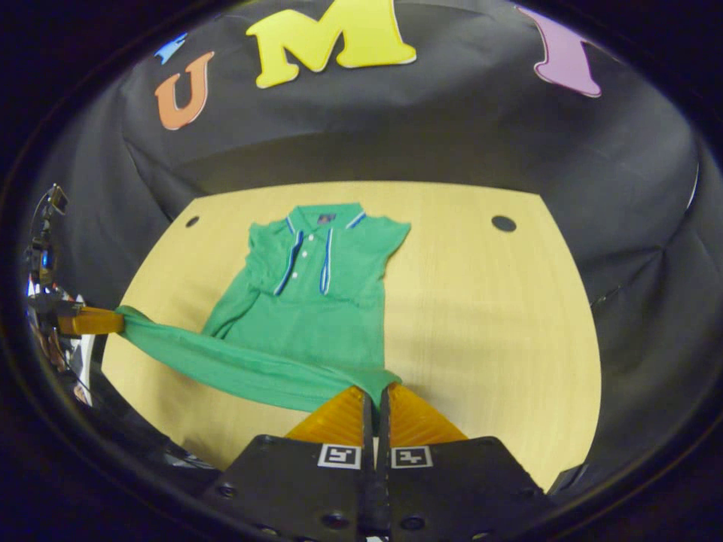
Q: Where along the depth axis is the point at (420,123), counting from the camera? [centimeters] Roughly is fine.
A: Measured from the camera, the point at (420,123) is 39 cm away.
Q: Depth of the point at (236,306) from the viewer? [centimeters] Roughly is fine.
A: The point at (236,306) lies at roughly 36 cm from the camera.
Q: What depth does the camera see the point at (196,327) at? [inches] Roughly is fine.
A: In camera coordinates, the point at (196,327) has a depth of 14 in.
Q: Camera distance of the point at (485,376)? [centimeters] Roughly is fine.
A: Relative to the camera, the point at (485,376) sits at a depth of 25 cm.
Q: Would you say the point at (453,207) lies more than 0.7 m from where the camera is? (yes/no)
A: no
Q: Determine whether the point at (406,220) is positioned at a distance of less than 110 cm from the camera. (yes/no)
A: yes
